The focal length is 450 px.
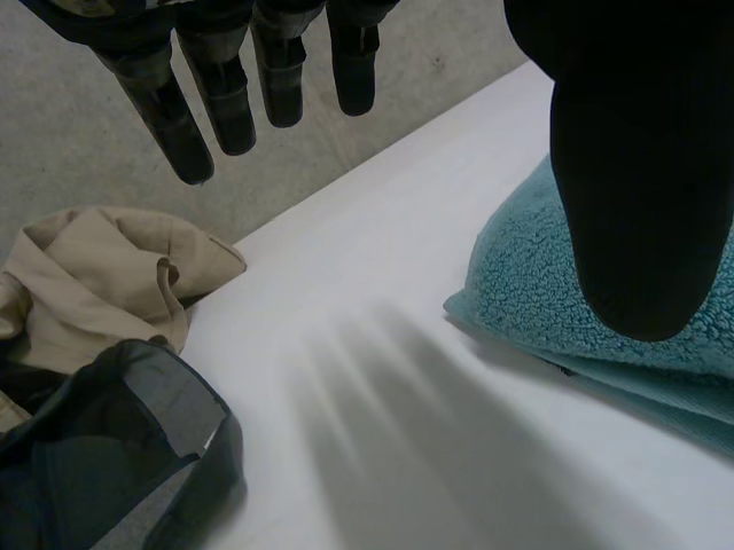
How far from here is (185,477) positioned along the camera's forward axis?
8.10 inches

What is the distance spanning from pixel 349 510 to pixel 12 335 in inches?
15.15

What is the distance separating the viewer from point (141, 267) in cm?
42.3

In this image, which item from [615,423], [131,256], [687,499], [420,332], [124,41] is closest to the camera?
[124,41]

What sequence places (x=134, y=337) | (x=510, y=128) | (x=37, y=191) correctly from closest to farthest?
(x=134, y=337), (x=510, y=128), (x=37, y=191)

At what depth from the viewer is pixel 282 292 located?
436mm

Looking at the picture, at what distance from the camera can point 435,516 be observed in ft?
0.59

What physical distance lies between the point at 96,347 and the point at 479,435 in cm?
34.6

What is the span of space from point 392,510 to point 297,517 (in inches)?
1.96

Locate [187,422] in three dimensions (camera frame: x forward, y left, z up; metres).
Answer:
(0.305, 0.123, -0.098)

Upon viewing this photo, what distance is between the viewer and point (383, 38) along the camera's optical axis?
68.9cm

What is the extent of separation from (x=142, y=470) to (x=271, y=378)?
0.369 feet

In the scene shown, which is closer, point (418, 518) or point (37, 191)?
point (418, 518)

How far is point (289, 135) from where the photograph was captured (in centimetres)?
68.5

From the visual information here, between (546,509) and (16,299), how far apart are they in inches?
18.24

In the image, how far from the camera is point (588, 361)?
17.6 cm

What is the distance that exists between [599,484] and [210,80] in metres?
0.19

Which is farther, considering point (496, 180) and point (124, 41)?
point (496, 180)

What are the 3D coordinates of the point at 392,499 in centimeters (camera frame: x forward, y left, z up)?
(19.4, -1.1, -9.6)

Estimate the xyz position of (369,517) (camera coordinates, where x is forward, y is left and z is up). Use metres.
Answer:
(0.192, -0.001, -0.103)

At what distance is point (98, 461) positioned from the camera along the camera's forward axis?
0.24 m

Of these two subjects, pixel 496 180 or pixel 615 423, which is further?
pixel 496 180

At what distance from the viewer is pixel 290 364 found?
1.050 ft
